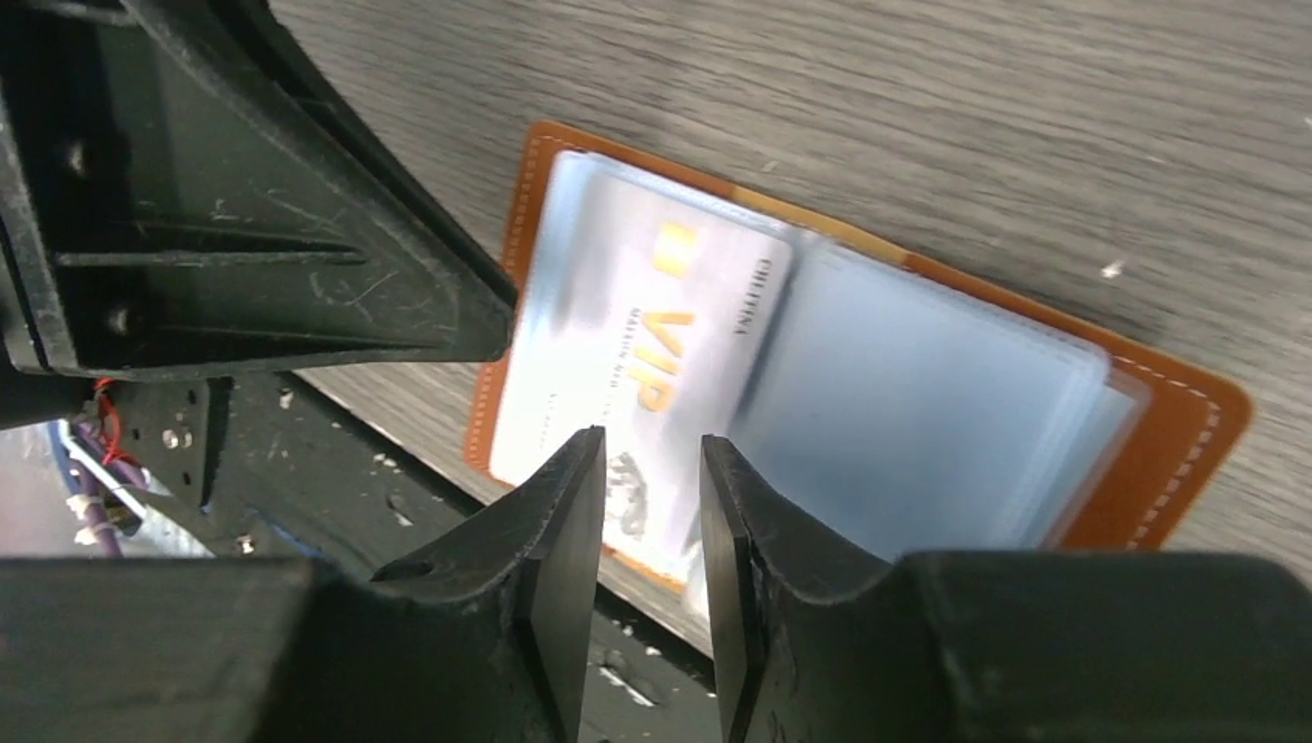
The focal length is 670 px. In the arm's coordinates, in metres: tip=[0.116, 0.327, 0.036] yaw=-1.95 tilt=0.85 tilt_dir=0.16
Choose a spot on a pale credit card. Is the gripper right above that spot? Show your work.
Pale credit card: pixel (635, 349)
Going straight down, the gripper lands at: (677, 435)
Offset right in the image ≈ -0.011 m
Offset up in the image ≈ 0.019 m
Image right, in the arm's axes = (cos(yaw), sin(yaw)) = (cos(-1.95), sin(-1.95)) = (-0.370, -0.929)
Image up, in the arm's axes = (-sin(yaw), cos(yaw)) = (0.929, -0.370)
Move = offset right · image right + offset up · image up = -0.011 · (-0.370, -0.929) + 0.019 · (0.929, -0.370) = (0.022, 0.003) m
Goal = tip + move = (0.116, 0.327) + (0.022, 0.003) = (0.138, 0.330) m
Distance to move = √(0.022² + 0.003²) = 0.022 m
Lined up (within 0.02 m)? 0.022 ≥ 0.02, so no
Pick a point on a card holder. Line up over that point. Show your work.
Card holder: pixel (1182, 432)
Going straight down, the gripper lands at: (677, 435)
Offset right in the image ≈ 0.098 m
Offset up in the image ≈ 0.011 m
Image right, in the arm's axes = (cos(yaw), sin(yaw)) = (cos(-1.95), sin(-1.95)) = (-0.370, -0.929)
Image up, in the arm's axes = (-sin(yaw), cos(yaw)) = (0.929, -0.370)
Move = offset right · image right + offset up · image up = 0.098 · (-0.370, -0.929) + 0.011 · (0.929, -0.370) = (-0.026, -0.095) m
Goal = tip + move = (0.116, 0.327) + (-0.026, -0.095) = (0.090, 0.232) m
Distance to move = √((-0.026)² + (-0.095)²) = 0.098 m
Lined up already (within 0.02 m)? 0.098 ≥ 0.02, so no
